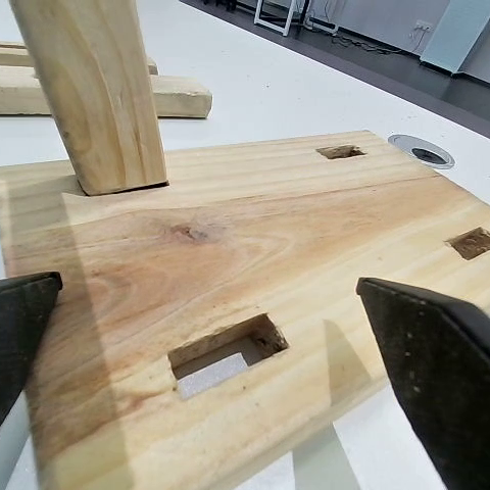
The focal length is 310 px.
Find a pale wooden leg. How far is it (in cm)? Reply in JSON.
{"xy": [85, 43], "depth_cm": 10.1}
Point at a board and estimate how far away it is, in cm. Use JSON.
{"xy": [261, 234], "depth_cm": 13.0}
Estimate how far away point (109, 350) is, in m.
0.087
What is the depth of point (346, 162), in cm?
18.8
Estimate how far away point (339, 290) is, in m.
0.115
